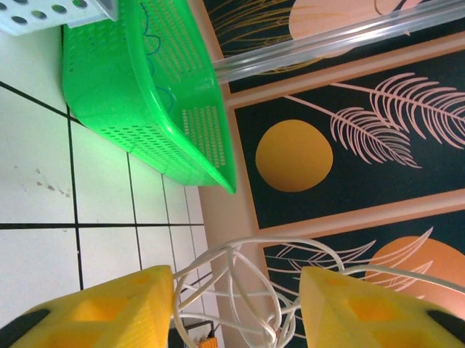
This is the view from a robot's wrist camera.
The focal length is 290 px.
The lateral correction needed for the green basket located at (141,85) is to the left.
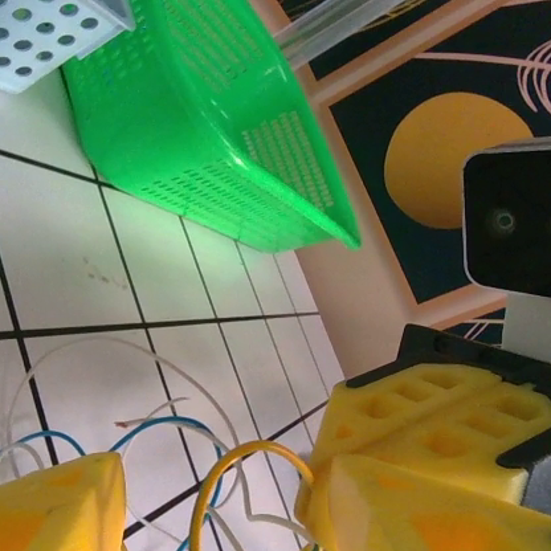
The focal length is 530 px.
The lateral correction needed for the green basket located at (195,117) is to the left.
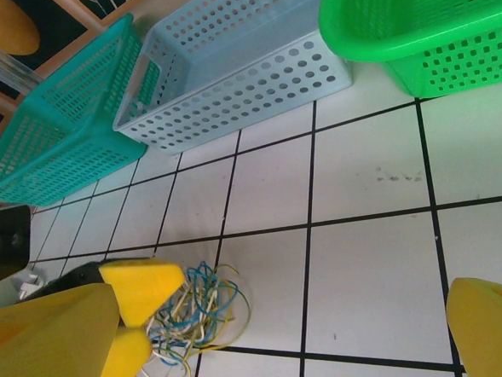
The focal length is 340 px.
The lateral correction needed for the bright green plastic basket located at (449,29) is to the right.
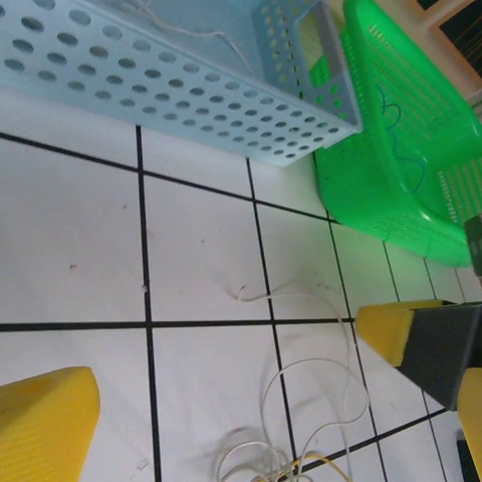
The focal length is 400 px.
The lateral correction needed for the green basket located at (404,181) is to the right.
